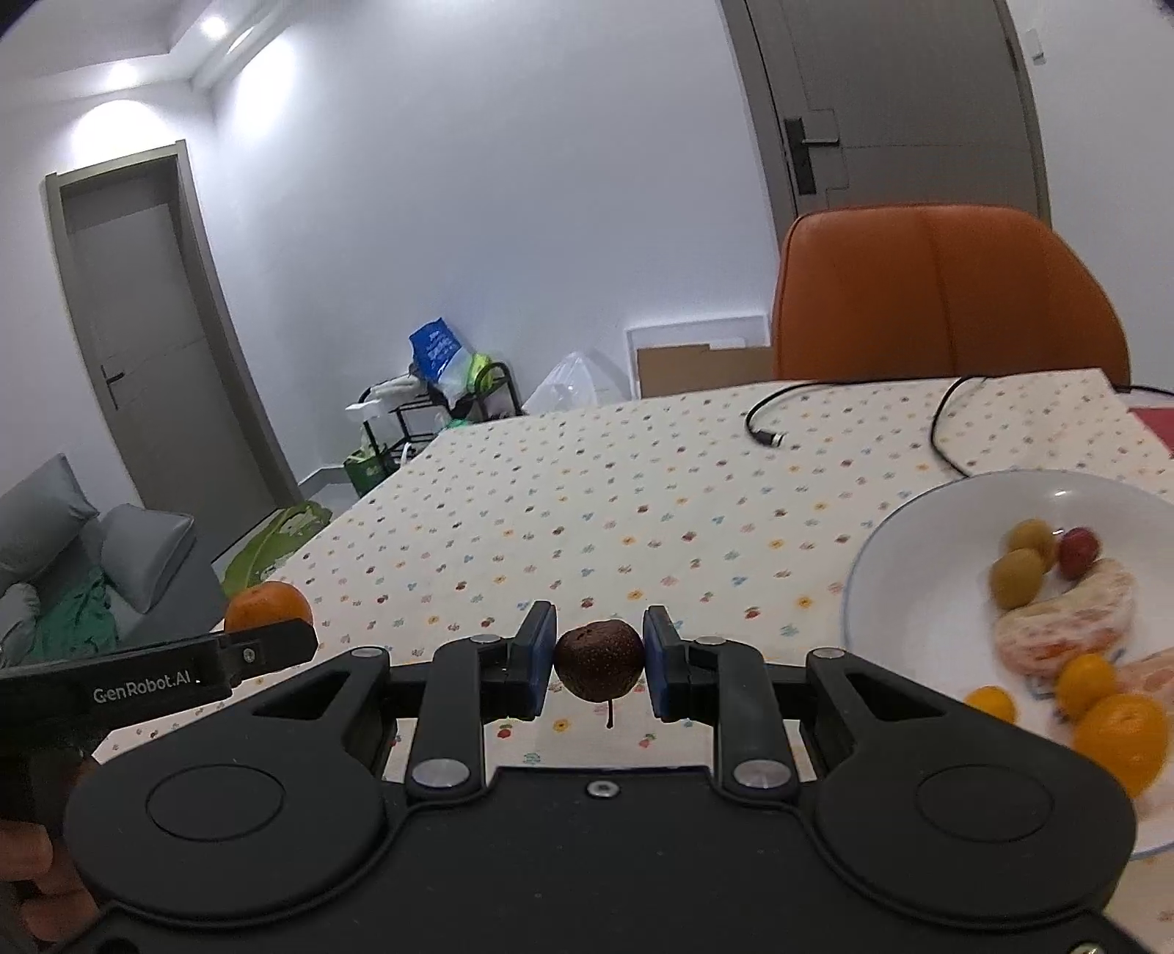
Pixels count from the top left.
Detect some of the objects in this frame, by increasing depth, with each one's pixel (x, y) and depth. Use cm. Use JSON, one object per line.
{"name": "orange fruit", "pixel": [994, 701], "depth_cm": 14.3}
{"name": "small yellow fruit", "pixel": [1015, 579], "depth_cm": 18.5}
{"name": "small yellow fruit", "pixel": [1037, 535], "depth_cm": 19.4}
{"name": "orange fruit", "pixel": [270, 602], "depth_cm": 20.0}
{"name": "white plate", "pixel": [919, 605], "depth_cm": 20.3}
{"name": "orange leather chair", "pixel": [921, 290], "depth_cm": 52.3}
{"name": "white plastic bag", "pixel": [577, 381], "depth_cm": 166.8}
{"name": "cardboard box", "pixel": [676, 370], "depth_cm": 168.1}

